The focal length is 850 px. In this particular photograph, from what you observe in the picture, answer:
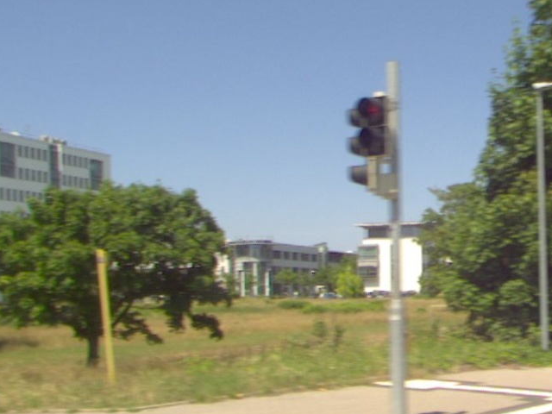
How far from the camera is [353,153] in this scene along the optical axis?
840 cm

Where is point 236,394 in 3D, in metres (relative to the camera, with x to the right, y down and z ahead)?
(-0.51, 2.39, 11.41)

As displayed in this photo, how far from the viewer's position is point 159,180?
3356cm

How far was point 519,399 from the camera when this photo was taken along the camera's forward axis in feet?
34.8

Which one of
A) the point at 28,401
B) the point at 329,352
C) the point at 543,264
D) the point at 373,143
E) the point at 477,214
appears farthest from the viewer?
the point at 477,214

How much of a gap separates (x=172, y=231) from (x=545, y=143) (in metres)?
15.6

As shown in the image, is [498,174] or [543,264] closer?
[543,264]

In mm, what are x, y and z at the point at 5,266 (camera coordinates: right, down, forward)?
(-9156, 2096, 32119)

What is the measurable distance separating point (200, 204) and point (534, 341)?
1977 cm

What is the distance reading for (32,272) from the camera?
98.0ft

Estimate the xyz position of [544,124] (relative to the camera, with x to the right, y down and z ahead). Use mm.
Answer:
(5719, -1755, 17667)

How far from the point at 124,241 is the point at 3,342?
39.9m

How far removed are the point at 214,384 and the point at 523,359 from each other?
6792mm

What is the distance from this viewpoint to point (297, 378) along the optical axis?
1244 cm

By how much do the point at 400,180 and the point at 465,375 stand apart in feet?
22.1

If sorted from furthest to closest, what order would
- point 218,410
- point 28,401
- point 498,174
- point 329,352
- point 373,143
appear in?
point 498,174, point 329,352, point 28,401, point 218,410, point 373,143

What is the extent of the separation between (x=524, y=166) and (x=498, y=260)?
92.6 inches

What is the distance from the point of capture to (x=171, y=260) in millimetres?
30540

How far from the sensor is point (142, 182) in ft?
111

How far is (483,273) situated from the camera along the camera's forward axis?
17.9 meters

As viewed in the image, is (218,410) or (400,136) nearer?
(400,136)

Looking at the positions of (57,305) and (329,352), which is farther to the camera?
(57,305)

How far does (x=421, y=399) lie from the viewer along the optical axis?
35.6 feet
